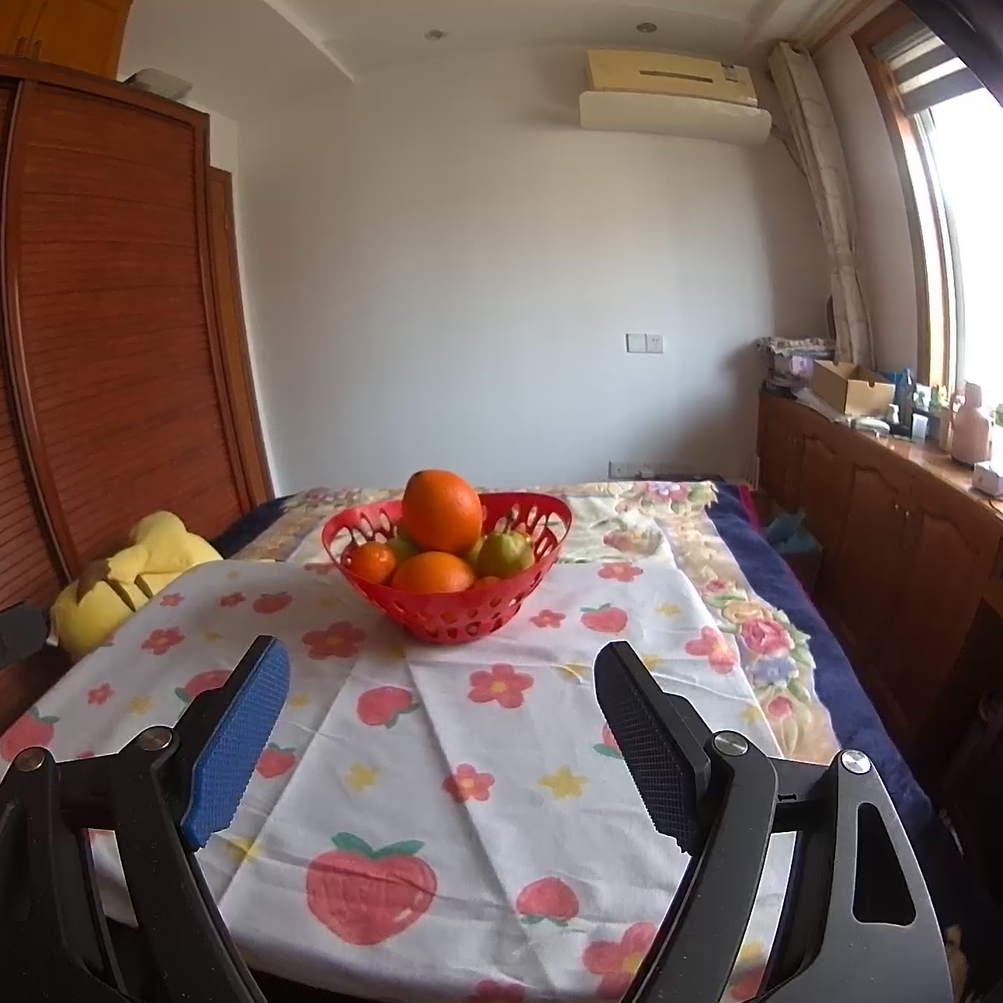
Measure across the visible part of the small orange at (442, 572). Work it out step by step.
Physical size ≈ 7.4 cm
Endpoints: (395, 572), (474, 572)
Size in pixels = 474 − 395 = 79 px
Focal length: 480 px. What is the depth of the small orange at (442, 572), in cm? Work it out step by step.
Distance = focal length × physical size ÷ size in pixels = 480 × 7.4 ÷ 79 = 45.0 cm
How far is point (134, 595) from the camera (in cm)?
71.3
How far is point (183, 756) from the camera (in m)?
0.07
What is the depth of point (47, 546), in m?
0.76
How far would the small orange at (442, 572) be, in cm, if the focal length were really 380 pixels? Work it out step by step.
Distance = focal length × physical size ÷ size in pixels = 380 × 7.4 ÷ 79 = 35.6 cm
